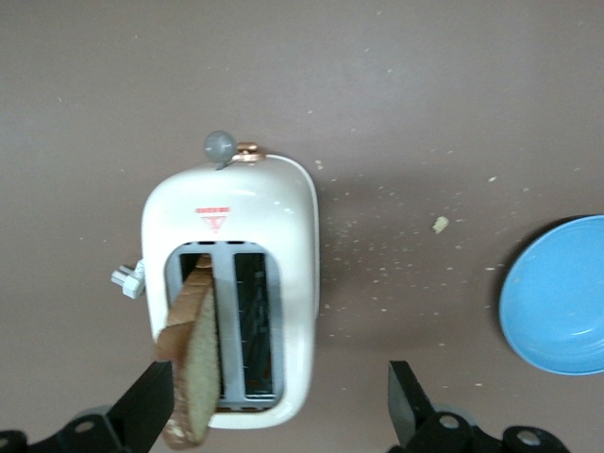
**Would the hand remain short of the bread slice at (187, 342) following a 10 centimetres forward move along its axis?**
no

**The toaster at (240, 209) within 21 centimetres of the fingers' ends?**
yes

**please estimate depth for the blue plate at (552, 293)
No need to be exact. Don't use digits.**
forty-three centimetres

